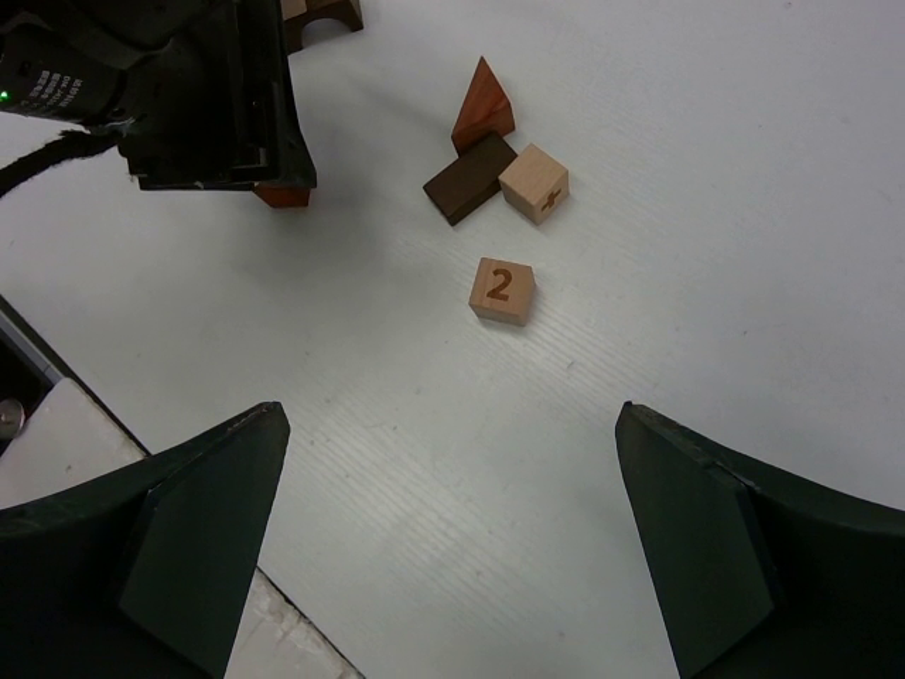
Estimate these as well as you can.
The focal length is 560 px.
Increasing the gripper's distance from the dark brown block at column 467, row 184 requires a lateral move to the left.
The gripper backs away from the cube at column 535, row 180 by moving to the left.
